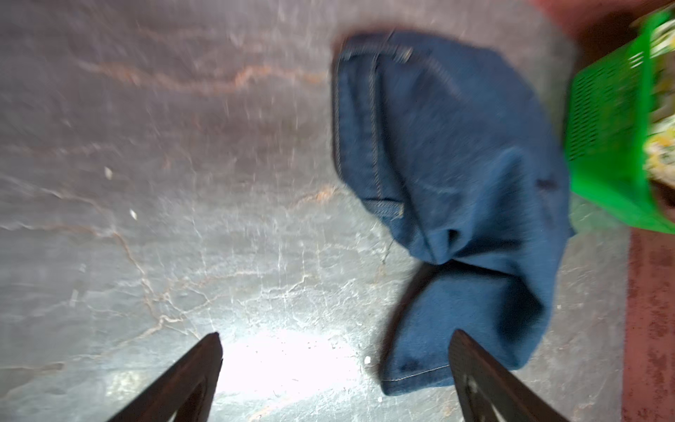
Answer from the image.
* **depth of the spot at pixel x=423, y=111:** 18.8 centimetres
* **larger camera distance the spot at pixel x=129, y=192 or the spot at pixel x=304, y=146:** the spot at pixel x=304, y=146
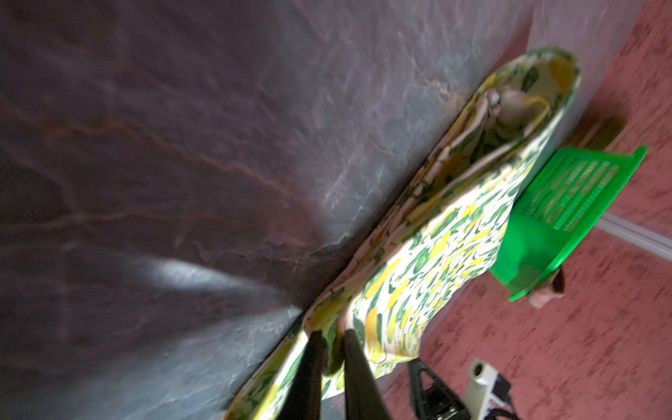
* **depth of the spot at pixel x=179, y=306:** 6.2 centimetres
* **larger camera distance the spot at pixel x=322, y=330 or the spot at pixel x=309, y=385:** the spot at pixel x=322, y=330
